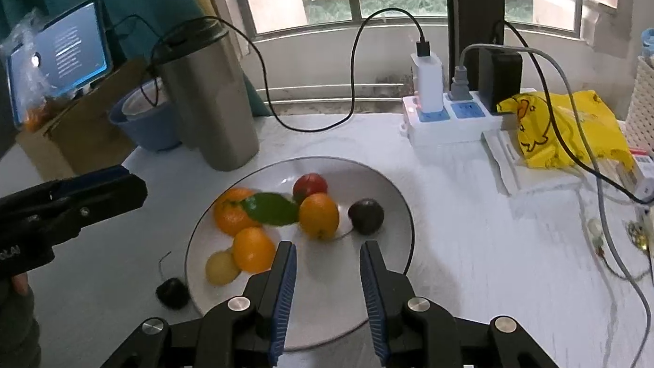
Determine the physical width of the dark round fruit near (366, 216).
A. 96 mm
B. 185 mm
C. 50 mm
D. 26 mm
D. 26 mm
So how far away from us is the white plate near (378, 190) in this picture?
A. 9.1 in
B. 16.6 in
A. 9.1 in
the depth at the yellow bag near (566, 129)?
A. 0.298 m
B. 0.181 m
B. 0.181 m
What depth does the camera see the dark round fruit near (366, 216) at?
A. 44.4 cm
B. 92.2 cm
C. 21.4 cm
C. 21.4 cm
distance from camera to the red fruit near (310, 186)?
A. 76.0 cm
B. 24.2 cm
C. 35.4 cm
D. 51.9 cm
B. 24.2 cm
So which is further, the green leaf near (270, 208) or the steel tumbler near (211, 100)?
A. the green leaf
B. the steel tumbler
B. the steel tumbler
